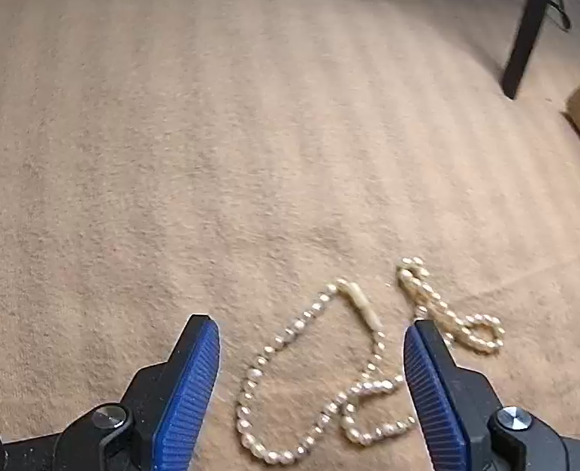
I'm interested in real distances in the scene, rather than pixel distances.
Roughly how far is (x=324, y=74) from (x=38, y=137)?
12.5cm

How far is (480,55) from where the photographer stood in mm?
245

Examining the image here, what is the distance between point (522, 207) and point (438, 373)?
0.449ft

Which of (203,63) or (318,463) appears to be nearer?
(318,463)

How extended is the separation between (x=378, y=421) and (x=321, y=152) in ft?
0.336

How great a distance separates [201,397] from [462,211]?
0.443 feet

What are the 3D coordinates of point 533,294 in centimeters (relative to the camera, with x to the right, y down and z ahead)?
(10.4, 2.6, 17.8)

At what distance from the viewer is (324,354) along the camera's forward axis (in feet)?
0.480

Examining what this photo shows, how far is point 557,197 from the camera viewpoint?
8.26 inches

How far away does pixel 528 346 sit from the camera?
0.167m

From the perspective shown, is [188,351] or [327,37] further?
[327,37]

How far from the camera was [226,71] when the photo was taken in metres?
0.185

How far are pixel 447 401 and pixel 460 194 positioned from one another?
0.412ft

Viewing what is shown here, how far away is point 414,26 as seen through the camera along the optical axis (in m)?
0.238

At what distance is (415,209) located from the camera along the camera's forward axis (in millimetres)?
180

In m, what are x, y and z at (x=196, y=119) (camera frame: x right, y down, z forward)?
(-0.036, -0.044, 0.171)

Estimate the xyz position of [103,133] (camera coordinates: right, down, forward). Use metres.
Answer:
(-0.069, -0.037, 0.158)

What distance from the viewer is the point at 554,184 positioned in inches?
8.42

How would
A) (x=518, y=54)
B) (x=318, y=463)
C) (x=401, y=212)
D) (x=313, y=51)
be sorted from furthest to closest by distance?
(x=518, y=54), (x=313, y=51), (x=401, y=212), (x=318, y=463)

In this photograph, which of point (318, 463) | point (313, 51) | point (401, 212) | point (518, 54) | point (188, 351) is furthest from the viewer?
point (518, 54)

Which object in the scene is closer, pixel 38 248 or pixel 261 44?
pixel 38 248

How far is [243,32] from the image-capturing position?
0.198 m
